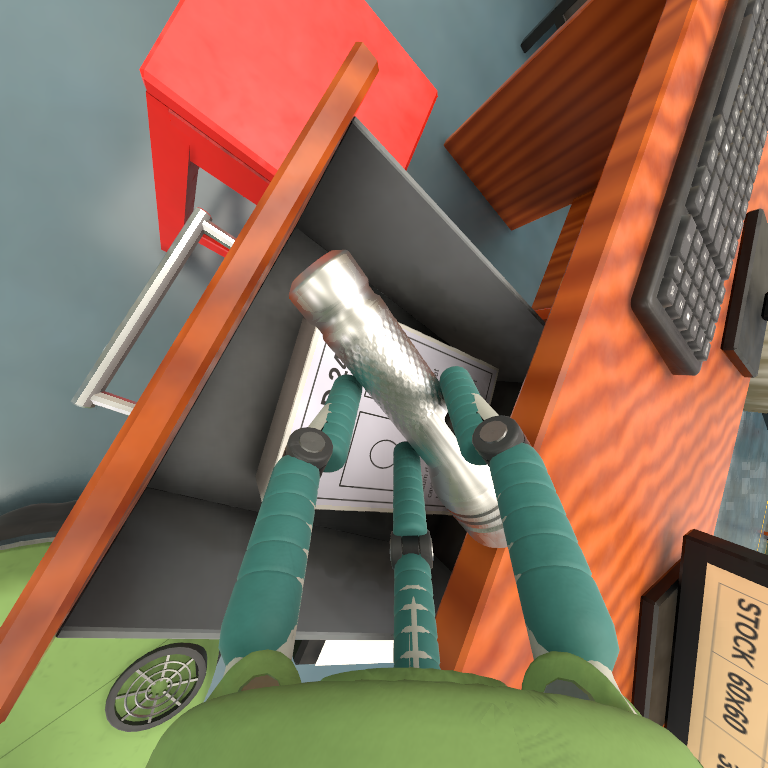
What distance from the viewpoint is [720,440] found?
41.8cm

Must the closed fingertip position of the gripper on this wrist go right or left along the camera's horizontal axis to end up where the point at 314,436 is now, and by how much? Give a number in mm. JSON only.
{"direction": "left", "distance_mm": 30}

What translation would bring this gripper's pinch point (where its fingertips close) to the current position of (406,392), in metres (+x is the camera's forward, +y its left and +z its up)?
(-0.011, -0.001, 0.014)

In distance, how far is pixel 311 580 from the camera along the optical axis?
23.5 centimetres

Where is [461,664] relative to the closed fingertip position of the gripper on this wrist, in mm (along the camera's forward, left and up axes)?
(41, -38, -152)

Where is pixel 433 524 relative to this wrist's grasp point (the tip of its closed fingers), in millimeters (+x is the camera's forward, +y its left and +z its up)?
(307, -68, -200)

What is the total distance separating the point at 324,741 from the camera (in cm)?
2.6

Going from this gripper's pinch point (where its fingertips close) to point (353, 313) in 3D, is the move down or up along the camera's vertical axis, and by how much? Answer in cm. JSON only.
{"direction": "up", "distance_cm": 4.4}

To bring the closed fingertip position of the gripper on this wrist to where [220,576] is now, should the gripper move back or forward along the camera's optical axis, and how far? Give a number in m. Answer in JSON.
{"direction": "forward", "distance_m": 0.065}

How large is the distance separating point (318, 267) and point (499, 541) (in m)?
0.15

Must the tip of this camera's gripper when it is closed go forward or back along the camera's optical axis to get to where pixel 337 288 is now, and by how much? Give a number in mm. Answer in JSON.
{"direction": "back", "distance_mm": 28}

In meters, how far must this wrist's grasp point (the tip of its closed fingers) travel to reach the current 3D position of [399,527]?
0.04

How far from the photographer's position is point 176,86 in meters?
0.27

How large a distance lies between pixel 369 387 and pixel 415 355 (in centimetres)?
2.4

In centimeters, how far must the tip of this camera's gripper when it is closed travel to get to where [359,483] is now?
18.2

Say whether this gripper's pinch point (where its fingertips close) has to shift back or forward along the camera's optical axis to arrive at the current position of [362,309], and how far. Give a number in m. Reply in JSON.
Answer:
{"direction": "back", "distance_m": 0.023}

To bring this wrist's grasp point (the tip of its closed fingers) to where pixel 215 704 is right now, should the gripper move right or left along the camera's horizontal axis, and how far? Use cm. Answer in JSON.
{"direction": "left", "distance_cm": 2.9}

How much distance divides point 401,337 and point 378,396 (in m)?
0.03

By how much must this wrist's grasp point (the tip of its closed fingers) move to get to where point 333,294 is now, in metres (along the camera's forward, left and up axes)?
(-0.028, 0.027, 0.049)

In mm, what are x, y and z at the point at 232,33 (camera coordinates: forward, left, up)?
(290, 156, 361)
